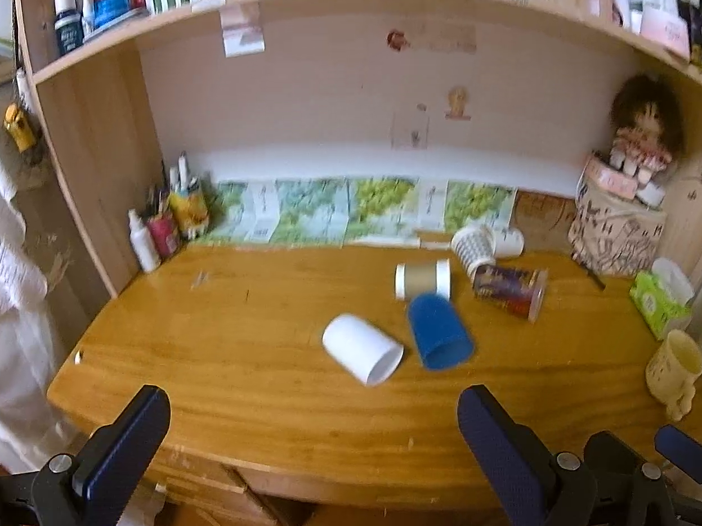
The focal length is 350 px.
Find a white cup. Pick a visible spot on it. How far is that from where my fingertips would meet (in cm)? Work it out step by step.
Where the fingertips would meet: at (309, 379), depth ≈ 13.1 cm
White cup: at (364, 350), depth ≈ 41.6 cm
Ahead = object depth - fingertip depth = 41.6 - 13.1 = 28.5 cm
Right of the fingertips ≈ 6.7 cm
Down from the fingertips ≈ 4.1 cm
Distance = sqrt(ahead^2 + right^2 + down^2) = sqrt(28.5^2 + 6.7^2 + 4.1^2) = 29.6 cm
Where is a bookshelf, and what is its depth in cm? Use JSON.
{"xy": [104, 107], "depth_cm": 52.0}
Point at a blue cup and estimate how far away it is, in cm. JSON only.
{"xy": [445, 345], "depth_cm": 43.8}
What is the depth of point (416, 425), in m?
0.383
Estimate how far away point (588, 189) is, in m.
0.526
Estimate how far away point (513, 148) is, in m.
0.576
